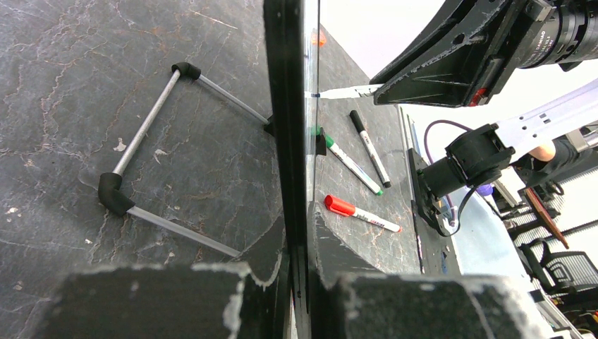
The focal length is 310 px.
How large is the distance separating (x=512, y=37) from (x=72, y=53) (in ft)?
1.02

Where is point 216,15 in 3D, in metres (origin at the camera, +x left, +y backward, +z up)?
(0.105, -0.364, 0.187)

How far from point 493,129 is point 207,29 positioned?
0.45 meters

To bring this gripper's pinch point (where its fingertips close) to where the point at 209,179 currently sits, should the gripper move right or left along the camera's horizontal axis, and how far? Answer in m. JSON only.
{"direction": "left", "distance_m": 0.069}

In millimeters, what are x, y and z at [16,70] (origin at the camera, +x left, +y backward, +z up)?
(161, -170, 56)

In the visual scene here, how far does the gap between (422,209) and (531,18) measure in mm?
339

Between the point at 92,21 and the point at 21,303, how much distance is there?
0.651ft

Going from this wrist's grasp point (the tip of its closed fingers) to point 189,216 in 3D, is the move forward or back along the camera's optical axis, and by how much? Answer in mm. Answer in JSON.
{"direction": "forward", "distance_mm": 51}

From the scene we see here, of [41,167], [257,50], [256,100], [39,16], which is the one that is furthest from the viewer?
[257,50]

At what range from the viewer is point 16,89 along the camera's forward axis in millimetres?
165

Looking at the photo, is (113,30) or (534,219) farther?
(534,219)

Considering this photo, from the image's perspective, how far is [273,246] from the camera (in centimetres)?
9.2

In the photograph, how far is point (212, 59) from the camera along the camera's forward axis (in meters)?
0.31

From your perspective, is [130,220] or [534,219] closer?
[130,220]

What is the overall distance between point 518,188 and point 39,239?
154.7 cm

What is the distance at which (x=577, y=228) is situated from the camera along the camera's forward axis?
123.39 inches

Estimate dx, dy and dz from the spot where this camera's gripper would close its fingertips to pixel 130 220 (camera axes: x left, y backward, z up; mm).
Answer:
(96, -23, -10)

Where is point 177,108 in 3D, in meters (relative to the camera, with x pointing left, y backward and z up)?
(0.101, -0.241, 0.050)

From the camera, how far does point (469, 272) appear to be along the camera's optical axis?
1.749 feet

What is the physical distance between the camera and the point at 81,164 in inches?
6.63

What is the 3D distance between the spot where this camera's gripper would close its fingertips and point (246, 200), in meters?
0.10

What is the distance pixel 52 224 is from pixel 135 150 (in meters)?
0.06

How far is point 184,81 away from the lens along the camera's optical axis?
263 millimetres

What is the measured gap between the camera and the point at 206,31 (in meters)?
0.33

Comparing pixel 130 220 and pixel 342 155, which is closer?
pixel 130 220

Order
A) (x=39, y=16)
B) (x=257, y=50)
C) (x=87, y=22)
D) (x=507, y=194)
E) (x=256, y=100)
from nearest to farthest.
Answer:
(x=39, y=16) → (x=87, y=22) → (x=256, y=100) → (x=257, y=50) → (x=507, y=194)

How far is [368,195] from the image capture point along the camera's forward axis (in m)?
0.41
